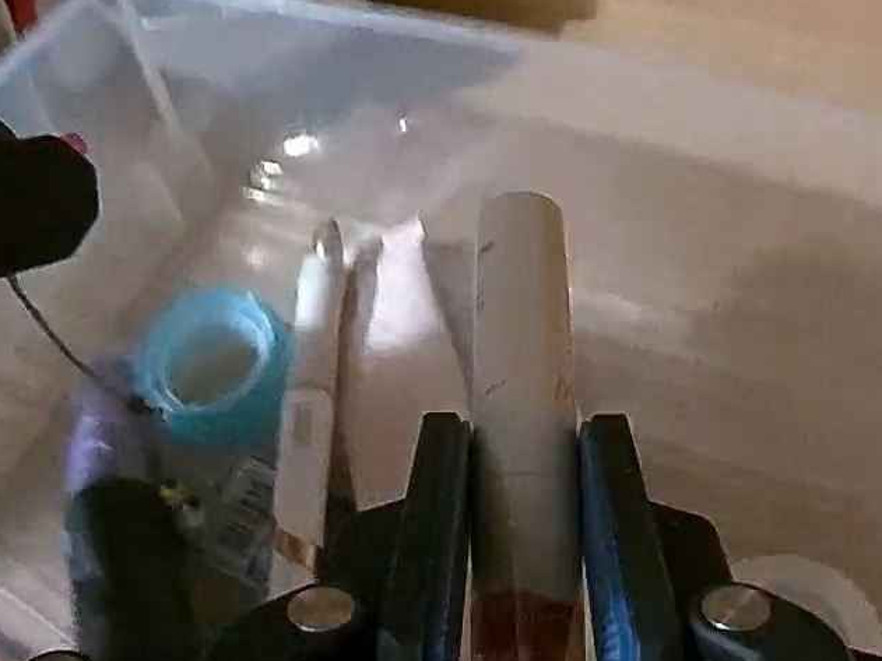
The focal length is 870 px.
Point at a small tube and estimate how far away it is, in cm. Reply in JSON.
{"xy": [526, 619], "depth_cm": 10.1}
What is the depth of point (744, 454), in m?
0.190
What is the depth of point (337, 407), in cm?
18.7
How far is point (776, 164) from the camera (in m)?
0.170
